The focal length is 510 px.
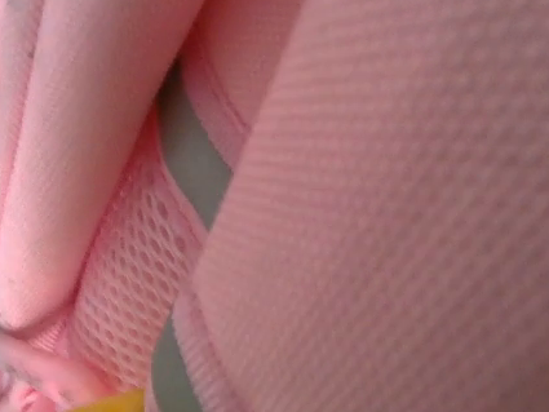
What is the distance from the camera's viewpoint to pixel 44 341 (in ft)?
0.440

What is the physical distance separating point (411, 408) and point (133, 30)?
0.082 meters

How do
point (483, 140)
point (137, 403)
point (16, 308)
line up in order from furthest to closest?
point (16, 308)
point (137, 403)
point (483, 140)

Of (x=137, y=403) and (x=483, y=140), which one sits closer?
(x=483, y=140)

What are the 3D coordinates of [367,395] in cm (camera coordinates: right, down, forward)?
(1.0, 2.0, 5.4)

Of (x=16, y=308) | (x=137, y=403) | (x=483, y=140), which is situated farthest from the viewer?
(x=16, y=308)

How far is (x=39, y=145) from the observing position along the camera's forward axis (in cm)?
10.6

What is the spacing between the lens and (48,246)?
120mm

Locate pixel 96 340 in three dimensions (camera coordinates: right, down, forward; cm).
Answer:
(-4.4, 3.3, 12.2)

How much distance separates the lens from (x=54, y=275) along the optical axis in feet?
0.410

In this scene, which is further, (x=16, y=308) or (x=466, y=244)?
(x=16, y=308)

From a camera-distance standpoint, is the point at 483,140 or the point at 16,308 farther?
the point at 16,308

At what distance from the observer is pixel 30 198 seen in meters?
0.113

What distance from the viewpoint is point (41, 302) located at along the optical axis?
0.424ft

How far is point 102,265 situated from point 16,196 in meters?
0.025

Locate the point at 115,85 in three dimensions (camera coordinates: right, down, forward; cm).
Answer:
(-3.2, -2.4, 10.1)

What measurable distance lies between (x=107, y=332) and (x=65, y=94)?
0.185 feet

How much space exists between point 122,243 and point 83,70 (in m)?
0.040

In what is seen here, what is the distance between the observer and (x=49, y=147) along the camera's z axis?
106 mm

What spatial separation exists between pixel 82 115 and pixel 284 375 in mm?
71

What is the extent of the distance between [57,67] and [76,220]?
0.118 ft

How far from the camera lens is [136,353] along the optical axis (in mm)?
114

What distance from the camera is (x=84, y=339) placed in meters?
0.124
